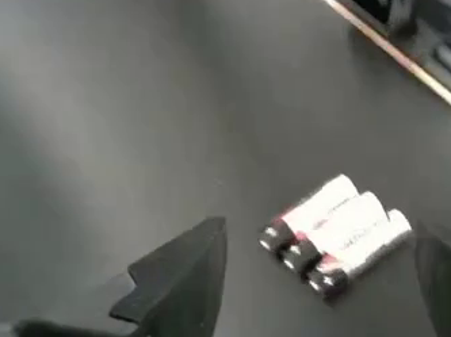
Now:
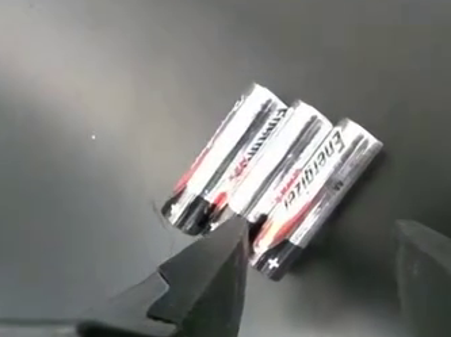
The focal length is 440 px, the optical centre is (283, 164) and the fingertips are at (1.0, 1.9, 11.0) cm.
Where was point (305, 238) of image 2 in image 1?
[353, 273]
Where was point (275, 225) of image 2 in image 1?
[335, 259]
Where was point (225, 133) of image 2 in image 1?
[315, 196]
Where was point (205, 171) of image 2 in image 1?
[295, 214]
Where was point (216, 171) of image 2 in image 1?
[302, 217]
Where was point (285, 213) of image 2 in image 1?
[341, 253]
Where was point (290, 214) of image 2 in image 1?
[345, 255]
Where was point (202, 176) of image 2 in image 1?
[292, 217]
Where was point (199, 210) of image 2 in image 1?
[285, 237]
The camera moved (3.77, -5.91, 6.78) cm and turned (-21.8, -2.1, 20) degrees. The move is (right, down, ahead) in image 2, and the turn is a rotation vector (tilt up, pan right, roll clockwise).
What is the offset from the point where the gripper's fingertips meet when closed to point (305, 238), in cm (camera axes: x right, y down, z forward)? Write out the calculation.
Match in image 1: (353, 273)
Lens distortion: small
With the camera's turn undone = (353, 273) rotated by (21.8, 2.1, -20) degrees = (373, 73)
Disparity in y = 73 - 238 = -165 px
Pixels from centre = 73 - 164 = -91 px
Depth = (focal length × move down - pixels from centre × move ahead) / disparity = (440 × (-5.91) - (-91) × 6.78) / (-165) = (-2600.4 - (-616.98)) / (-165) = -1983.42 / (-165) = 12.0 cm
Right of the camera = (x - centre x) × depth / focal length = (305 - 283) × 12.0 / 440 = 0.6 cm
Down from the camera = (y - centre y) × depth / focal length = (238 - 164) × 12.0 / 440 = 2.0 cm
From the fingertips = (right, down, depth) - fingertips = (0.6, 2.0, 12.0) - (1.0, 1.9, 11.0) = (-0.4, 0.1, 1.0) cm
Between the fingers? maybe
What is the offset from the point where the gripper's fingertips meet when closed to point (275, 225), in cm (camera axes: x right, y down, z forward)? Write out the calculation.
Match in image 1: (335, 259)
Lens distortion: small
With the camera's turn undone = (335, 259) rotated by (21.8, 2.1, -20) degrees = (351, 66)
Disparity in y = 66 - 225 = -159 px
Pixels from centre = 66 - 164 = -98 px
Depth = (focal length × move down - pixels from centre × move ahead) / disparity = (440 × (-5.91) - (-98) × 6.78) / (-159) = (-2600.4 - (-664.44)) / (-159) = -1935.96 / (-159) = 12.2 cm
Right of the camera = (x - centre x) × depth / focal length = (275 - 283) × 12.2 / 440 = -0.2 cm
Down from the camera = (y - centre y) × depth / focal length = (225 - 164) × 12.2 / 440 = 1.7 cm
From the fingertips = (right, down, depth) - fingertips = (-0.2, 1.7, 12.2) - (1.0, 1.9, 11.0) = (-1.2, -0.2, 1.2) cm
Between the fingers? maybe
